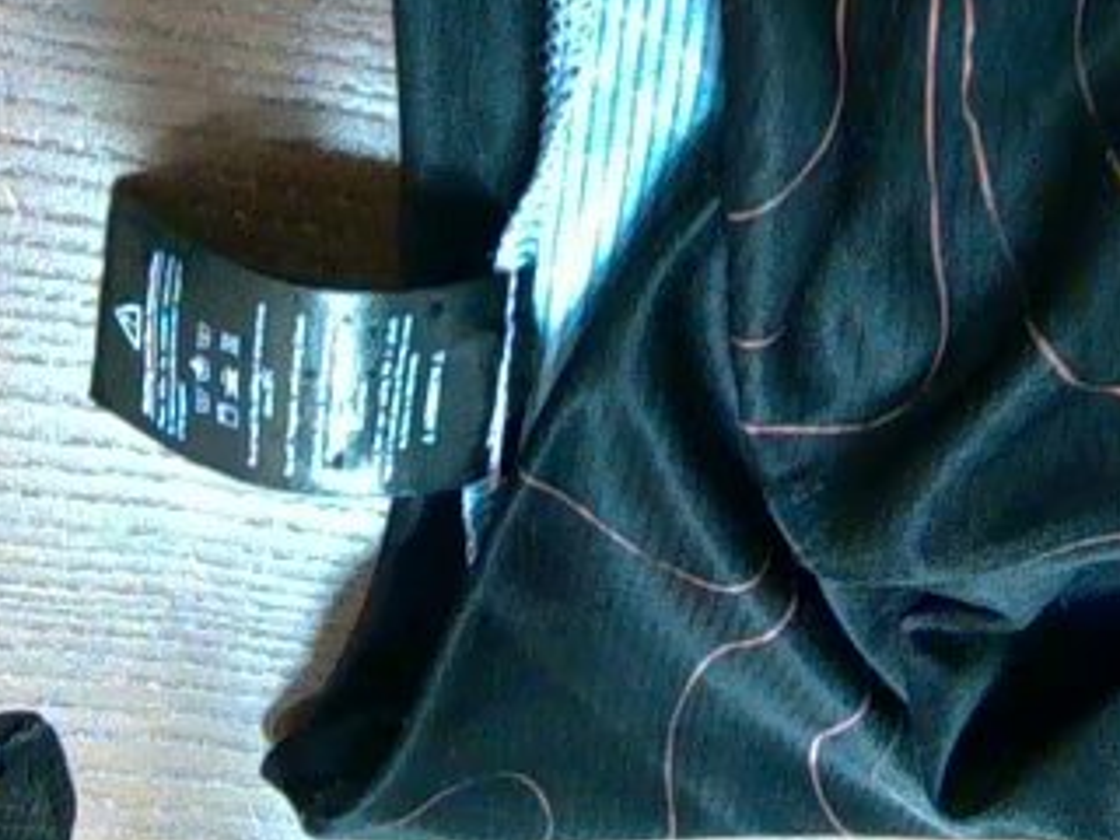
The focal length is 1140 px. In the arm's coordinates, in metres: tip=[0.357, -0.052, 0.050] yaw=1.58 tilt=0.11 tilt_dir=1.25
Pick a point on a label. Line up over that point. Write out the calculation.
Label: at (320, 386)
Where the gripper would land: (554, 447)
Gap right in the image ≈ -0.026 m
Gap up in the image ≈ 0.012 m
Image right, in the arm's axes = (cos(yaw), sin(yaw)) = (cos(1.58), sin(1.58)) = (-0.009, 1.000)
Image up, in the arm's axes = (-sin(yaw), cos(yaw)) = (-1.000, -0.009)
Move = gap right × image right + gap up × image up = -0.026 × (-0.009, 1.000) + 0.012 × (-1.000, -0.009) = (-0.012, -0.026) m
Target = tip + move = (0.357, -0.052) + (-0.012, -0.026) = (0.345, -0.078) m
Distance to move = √((-0.012)² + (-0.026)²) = 0.029 m
Lined up already (within 0.02 m)? 0.029 ≥ 0.02, so no
